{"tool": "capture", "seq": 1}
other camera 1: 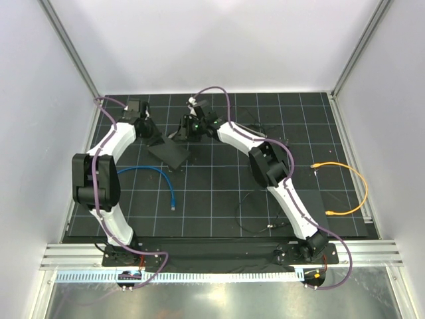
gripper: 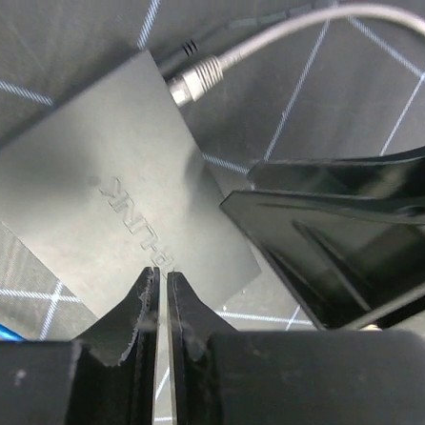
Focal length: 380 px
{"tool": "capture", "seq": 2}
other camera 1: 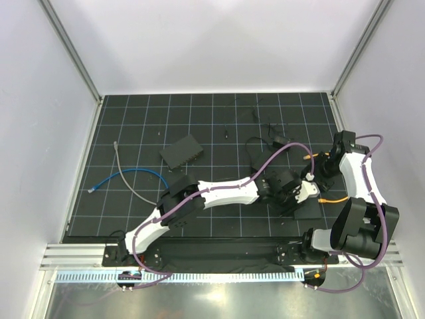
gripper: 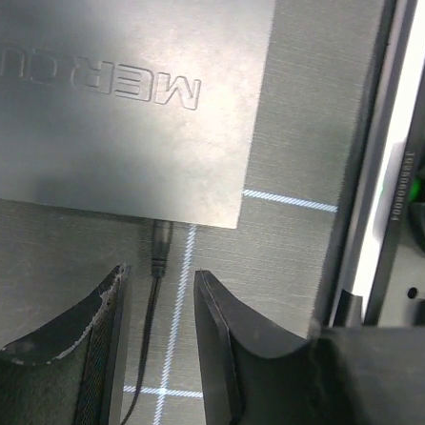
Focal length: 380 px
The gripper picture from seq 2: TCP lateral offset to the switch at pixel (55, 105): 3.8 cm left
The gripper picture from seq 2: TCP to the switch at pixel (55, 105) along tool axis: 4.0 cm
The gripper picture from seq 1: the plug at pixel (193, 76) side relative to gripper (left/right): Right
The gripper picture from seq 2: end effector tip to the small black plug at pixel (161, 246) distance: 2.6 cm
